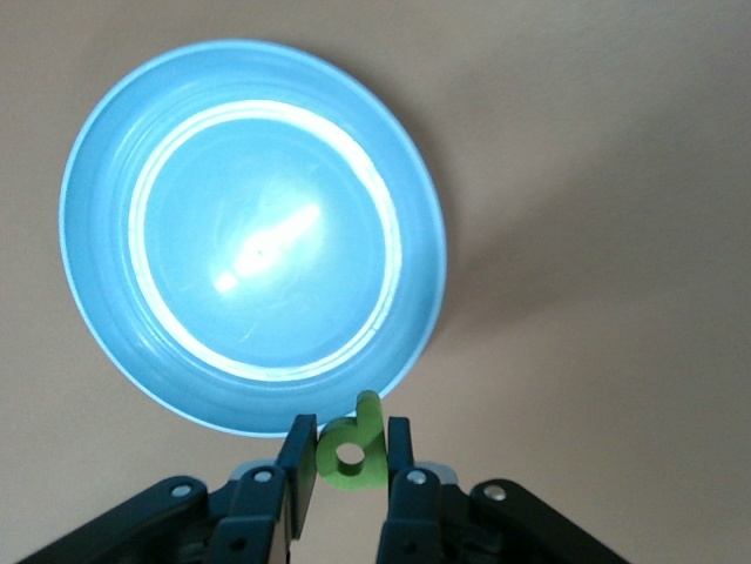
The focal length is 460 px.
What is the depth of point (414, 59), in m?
0.218
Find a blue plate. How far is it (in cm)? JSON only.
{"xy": [254, 241], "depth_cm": 24.6}
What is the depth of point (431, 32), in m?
0.214
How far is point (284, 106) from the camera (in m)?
0.224
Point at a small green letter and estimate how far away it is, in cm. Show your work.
Location: (364, 429)
Edges: (318, 444), (384, 438)
Size in pixels = √((384 − 318)² + (444 − 438)²) = 66 px
Actual size ≈ 2.2 cm
Depth = focal length × actual size / size in pixels = 460 × 2.2 / 66 = 15.3 cm
